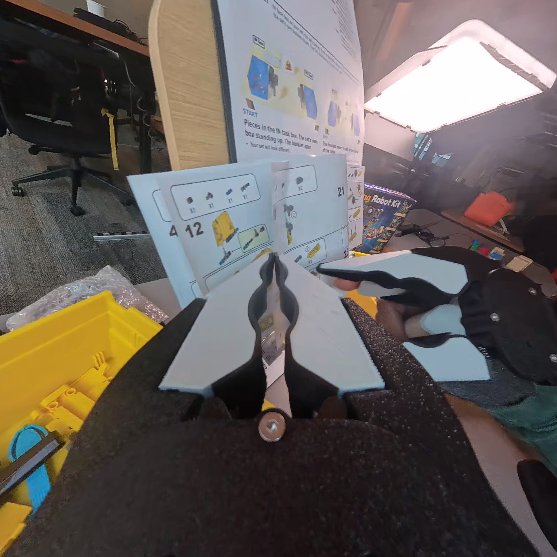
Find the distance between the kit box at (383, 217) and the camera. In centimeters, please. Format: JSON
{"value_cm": 65.9}
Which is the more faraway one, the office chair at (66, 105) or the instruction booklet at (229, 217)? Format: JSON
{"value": "office chair"}
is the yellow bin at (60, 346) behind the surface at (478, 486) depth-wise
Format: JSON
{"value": true}
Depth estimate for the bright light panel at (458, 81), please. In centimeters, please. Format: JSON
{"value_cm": 41.7}
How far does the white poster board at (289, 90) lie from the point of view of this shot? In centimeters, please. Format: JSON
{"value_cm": 20.7}
